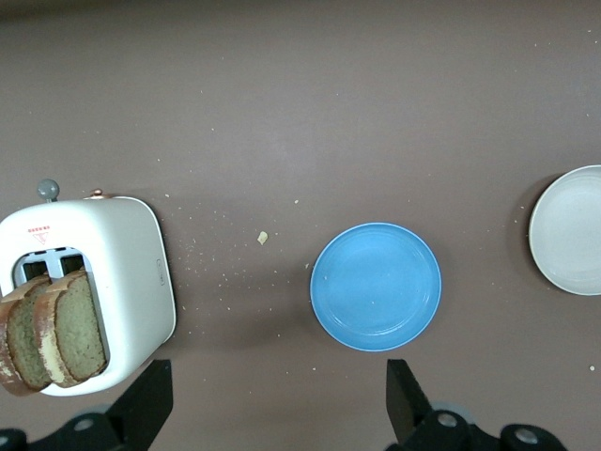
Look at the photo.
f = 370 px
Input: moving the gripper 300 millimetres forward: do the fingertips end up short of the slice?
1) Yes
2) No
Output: 2
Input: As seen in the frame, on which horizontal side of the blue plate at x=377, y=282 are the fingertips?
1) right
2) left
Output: 2
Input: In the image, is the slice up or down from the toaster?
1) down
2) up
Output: 1
